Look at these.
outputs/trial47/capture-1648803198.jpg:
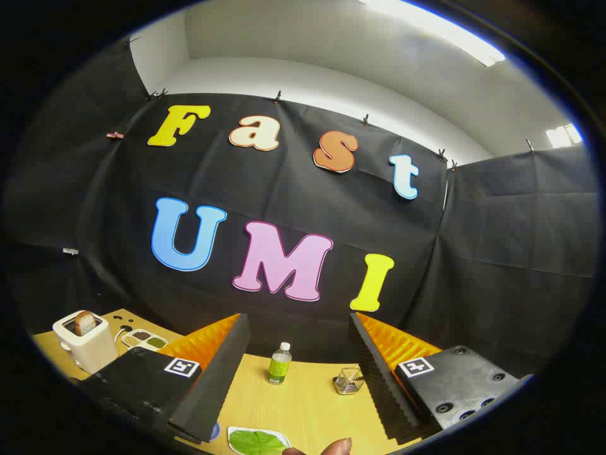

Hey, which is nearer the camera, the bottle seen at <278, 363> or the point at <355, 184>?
the bottle seen at <278, 363>

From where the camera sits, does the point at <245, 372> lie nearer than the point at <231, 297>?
yes

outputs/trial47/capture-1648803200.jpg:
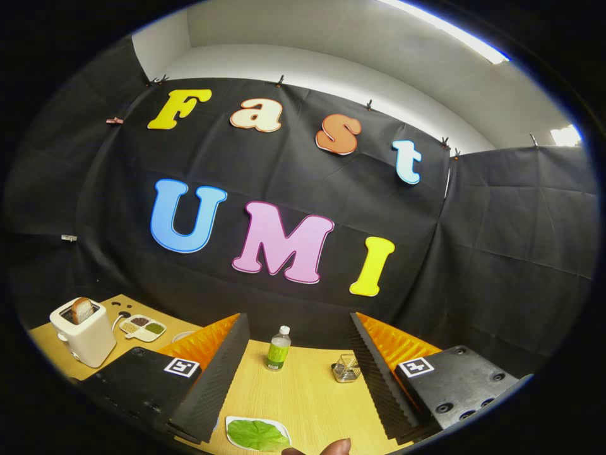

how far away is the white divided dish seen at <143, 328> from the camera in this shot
49.1 centimeters

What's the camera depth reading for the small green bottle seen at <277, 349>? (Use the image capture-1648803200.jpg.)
51.4 centimeters

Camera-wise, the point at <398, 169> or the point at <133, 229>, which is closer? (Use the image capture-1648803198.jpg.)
the point at <133, 229>

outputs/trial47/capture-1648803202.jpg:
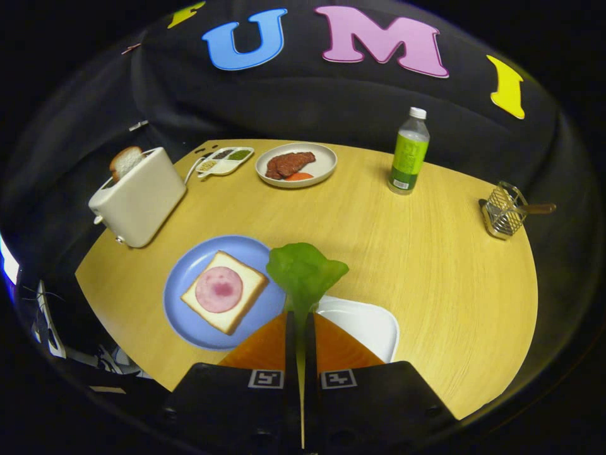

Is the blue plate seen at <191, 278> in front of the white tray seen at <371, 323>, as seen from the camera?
no

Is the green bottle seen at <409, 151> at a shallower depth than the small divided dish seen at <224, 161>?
yes

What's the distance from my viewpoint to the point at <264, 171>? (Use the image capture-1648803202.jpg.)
50.9 centimeters

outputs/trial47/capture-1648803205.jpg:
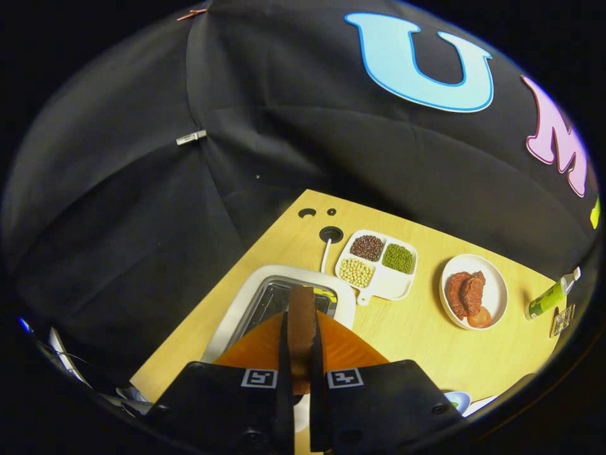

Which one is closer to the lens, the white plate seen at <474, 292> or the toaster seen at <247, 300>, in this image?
the toaster

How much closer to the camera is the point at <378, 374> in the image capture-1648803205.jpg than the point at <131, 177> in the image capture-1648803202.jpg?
24.2 centimeters

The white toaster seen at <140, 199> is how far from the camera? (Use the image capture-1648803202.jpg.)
33.8 centimeters

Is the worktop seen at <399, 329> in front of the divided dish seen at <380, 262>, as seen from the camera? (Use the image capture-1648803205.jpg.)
yes

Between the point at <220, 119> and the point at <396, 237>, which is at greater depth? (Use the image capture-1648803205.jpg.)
the point at <220, 119>

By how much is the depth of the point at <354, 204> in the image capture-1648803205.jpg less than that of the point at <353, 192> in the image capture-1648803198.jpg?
30.2 centimeters

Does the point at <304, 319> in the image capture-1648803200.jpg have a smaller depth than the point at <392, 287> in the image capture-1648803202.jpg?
no

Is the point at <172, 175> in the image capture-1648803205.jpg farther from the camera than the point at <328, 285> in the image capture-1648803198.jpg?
no

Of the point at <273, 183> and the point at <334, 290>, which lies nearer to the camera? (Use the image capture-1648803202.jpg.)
the point at <334, 290>

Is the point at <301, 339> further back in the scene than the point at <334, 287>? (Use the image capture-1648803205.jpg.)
no

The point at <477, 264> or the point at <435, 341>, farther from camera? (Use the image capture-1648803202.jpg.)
the point at <477, 264>

